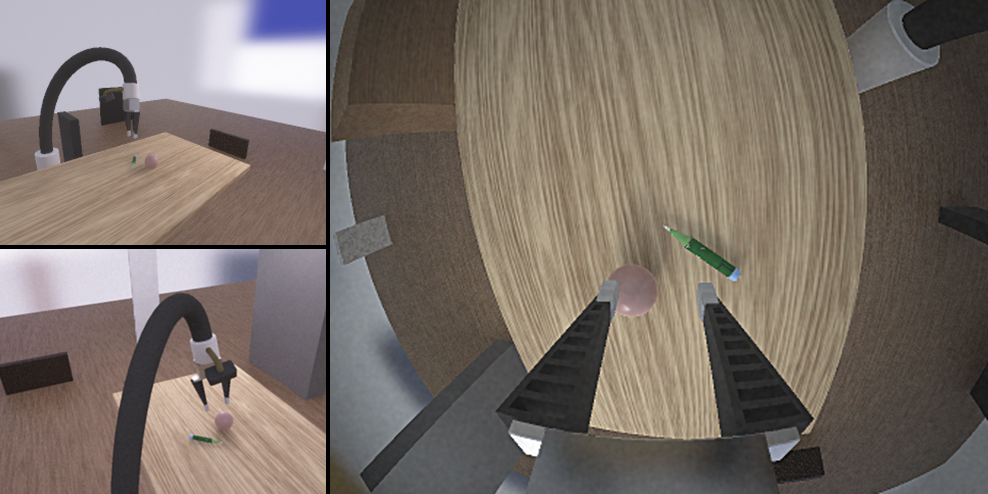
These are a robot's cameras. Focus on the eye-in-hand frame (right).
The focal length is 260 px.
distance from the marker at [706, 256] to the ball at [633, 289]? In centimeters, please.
About 8 centimeters
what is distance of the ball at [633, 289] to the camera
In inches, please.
About 10 inches
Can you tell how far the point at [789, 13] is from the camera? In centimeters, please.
About 18 centimeters
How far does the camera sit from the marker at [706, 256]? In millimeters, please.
About 267 millimeters
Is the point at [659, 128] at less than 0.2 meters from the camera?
No
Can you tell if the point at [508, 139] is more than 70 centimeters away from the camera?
No
